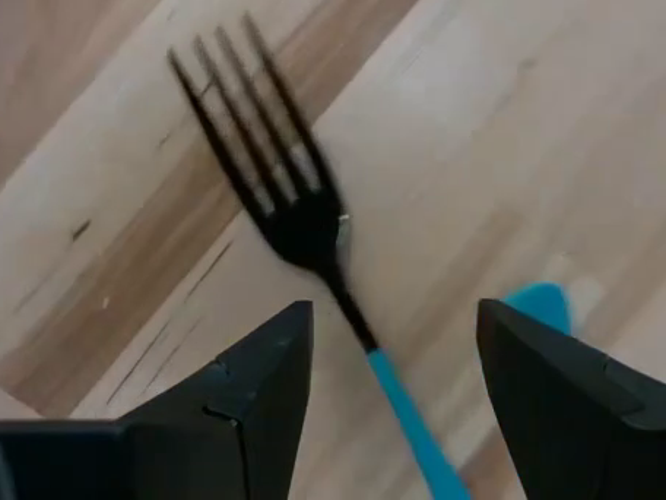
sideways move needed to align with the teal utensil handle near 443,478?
1.3 centimeters right.
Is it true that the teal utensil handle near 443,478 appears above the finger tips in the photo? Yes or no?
No.
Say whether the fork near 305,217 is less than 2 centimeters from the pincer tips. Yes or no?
No.
